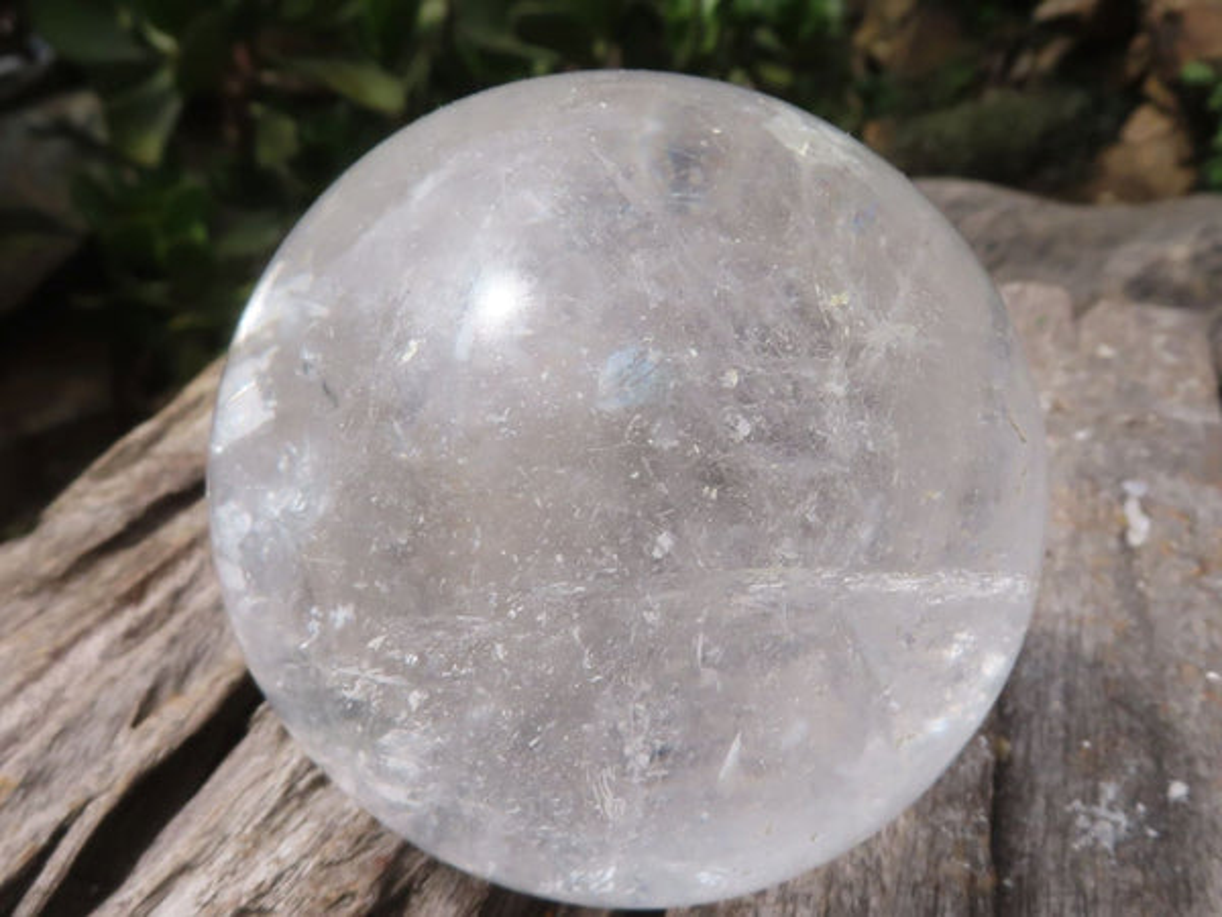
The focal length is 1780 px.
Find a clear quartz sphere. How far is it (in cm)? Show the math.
Location: (630, 488)
Opposite edges: (312, 212), (948, 763)
Apparent span = √((948 − 312)² + (763 − 212)²) = 841 px
Actual span ≈ 7.4 cm
Distance = focal length × actual span ÷ apparent span = 1780 × 7.4 ÷ 841 = 15.7 cm
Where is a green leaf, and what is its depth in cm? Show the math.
Location: (355, 82)
Opposite edges: (290, 62), (406, 100)
Apparent span = √((406 − 290)² + (100 − 62)²) = 122 px
Actual span ≈ 2.5 cm
Distance = focal length × actual span ÷ apparent span = 1780 × 2.5 ÷ 122 = 36.5 cm
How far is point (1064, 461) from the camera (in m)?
0.248
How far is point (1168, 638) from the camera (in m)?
0.213
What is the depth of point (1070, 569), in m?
0.225
